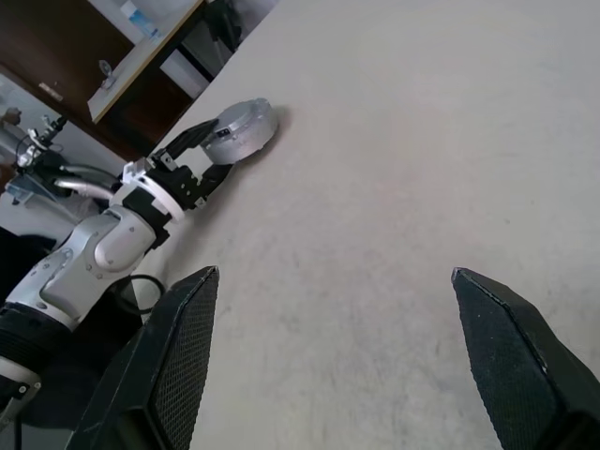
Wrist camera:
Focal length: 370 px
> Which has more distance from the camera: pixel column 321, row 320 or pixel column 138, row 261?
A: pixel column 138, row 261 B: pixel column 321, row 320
A
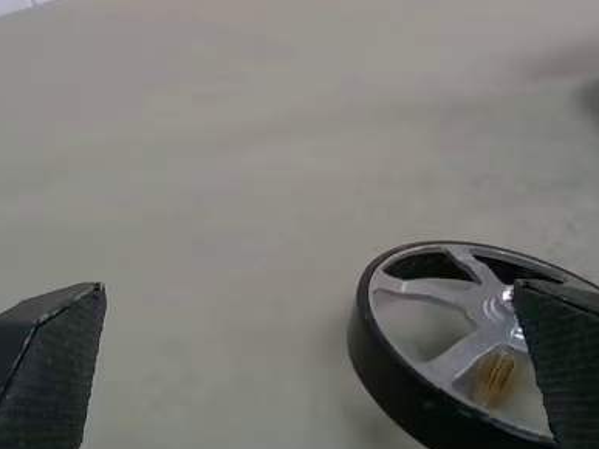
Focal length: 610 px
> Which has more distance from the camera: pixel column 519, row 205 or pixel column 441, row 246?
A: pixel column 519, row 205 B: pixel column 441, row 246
A
